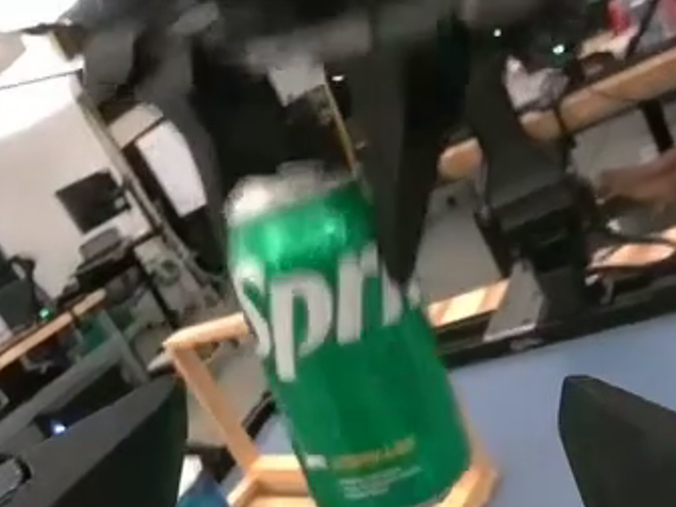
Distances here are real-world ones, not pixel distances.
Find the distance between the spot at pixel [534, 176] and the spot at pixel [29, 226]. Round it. 3.86 m
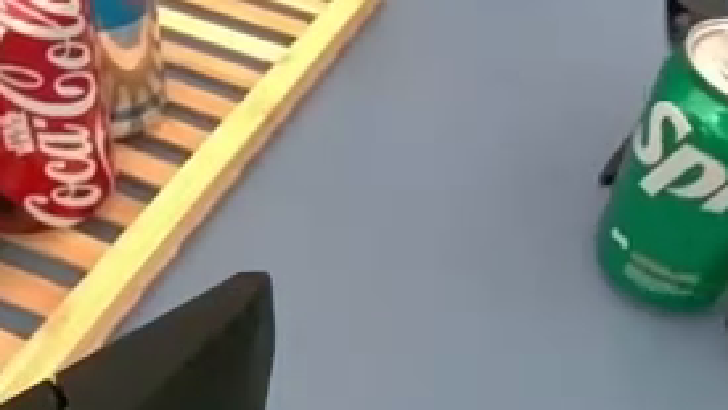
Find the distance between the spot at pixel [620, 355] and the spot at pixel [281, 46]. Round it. 0.26 m
